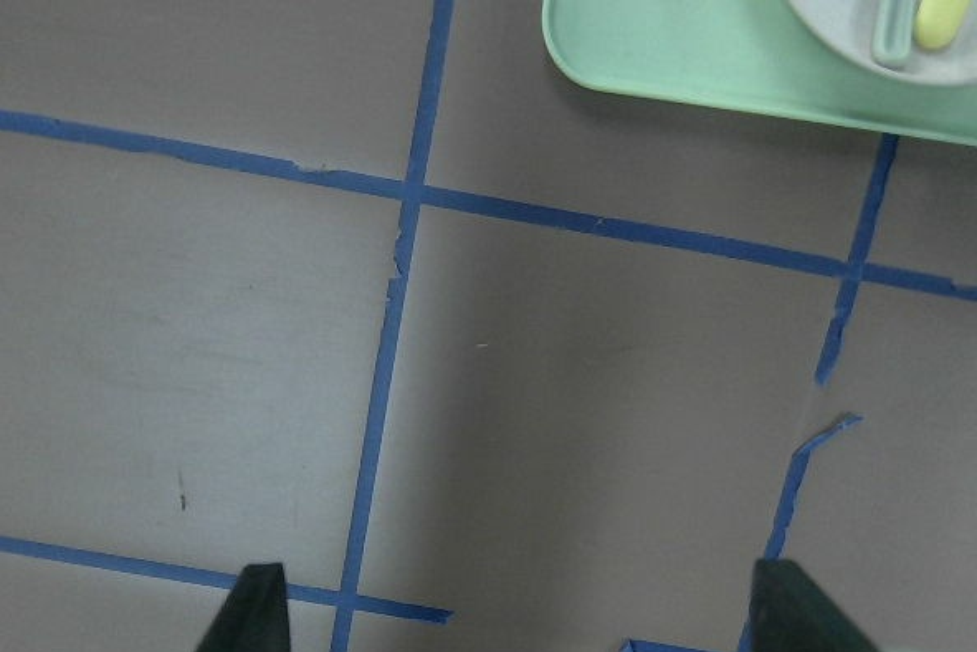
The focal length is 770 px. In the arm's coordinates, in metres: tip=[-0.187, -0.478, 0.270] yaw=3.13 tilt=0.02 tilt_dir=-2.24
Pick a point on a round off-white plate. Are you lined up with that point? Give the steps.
Round off-white plate: at (850, 33)
Going straight down, the gripper lands at: (487, 372)
Error right in the picture ≈ 0.183 m
Error up in the picture ≈ 0.167 m
Picture right, in the arm's axes = (cos(yaw), sin(yaw)) = (cos(3.13), sin(3.13)) = (-1.000, 0.012)
Picture up, in the arm's axes = (-sin(yaw), cos(yaw)) = (-0.012, -1.000)
Move = error right × picture right + error up × picture up = 0.183 × (-1.000, 0.012) + 0.167 × (-0.012, -1.000) = (-0.185, -0.165) m
New position = tip + move = (-0.187, -0.478) + (-0.185, -0.165) = (-0.372, -0.643) m
Distance to move = √((-0.185)² + (-0.165)²) = 0.248 m
Lined up (within 0.02 m)? 0.248 ≥ 0.02, so no
